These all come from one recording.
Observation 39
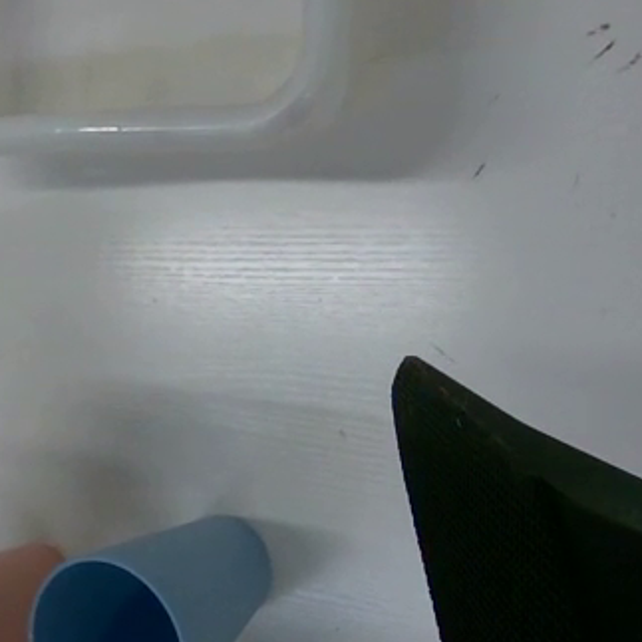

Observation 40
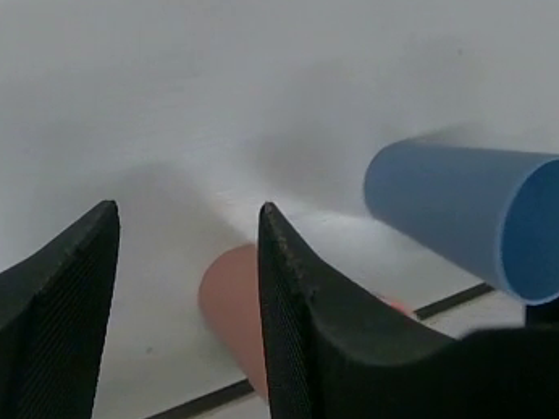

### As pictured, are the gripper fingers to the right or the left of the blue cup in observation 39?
right

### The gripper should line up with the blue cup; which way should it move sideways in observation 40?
right

